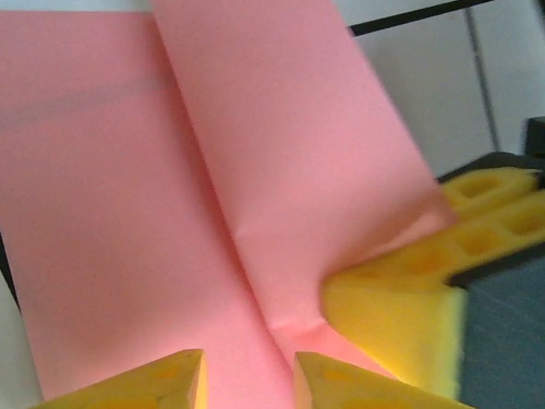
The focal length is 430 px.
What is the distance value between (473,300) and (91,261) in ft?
0.292

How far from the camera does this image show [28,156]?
97 mm

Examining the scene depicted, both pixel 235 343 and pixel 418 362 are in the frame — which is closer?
pixel 418 362

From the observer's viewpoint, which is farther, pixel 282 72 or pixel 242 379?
pixel 242 379

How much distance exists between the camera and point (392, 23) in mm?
168

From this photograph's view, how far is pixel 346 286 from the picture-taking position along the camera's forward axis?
0.377 feet

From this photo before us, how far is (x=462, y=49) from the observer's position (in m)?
0.192

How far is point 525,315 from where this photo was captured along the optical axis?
9.4cm

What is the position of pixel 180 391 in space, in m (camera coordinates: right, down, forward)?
(-0.015, 0.031, 0.070)

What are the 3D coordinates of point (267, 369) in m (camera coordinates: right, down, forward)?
(-0.002, 0.052, 0.135)

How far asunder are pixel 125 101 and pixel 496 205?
0.328 feet

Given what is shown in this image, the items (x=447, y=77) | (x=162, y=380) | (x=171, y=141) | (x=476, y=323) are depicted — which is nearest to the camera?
(x=162, y=380)

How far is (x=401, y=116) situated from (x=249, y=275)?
91 millimetres

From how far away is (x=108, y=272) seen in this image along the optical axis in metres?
0.107

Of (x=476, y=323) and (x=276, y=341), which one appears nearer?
(x=476, y=323)

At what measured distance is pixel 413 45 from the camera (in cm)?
17.4

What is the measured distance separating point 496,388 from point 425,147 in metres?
0.101

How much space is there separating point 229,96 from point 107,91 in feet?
0.102

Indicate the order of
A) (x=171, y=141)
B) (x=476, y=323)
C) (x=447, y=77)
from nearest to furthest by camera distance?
1. (x=476, y=323)
2. (x=171, y=141)
3. (x=447, y=77)

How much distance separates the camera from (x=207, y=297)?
0.123 meters

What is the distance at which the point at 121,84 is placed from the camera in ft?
0.359

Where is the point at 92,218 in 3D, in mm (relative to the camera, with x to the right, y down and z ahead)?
(-45, 4, 105)

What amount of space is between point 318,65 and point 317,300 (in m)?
0.063
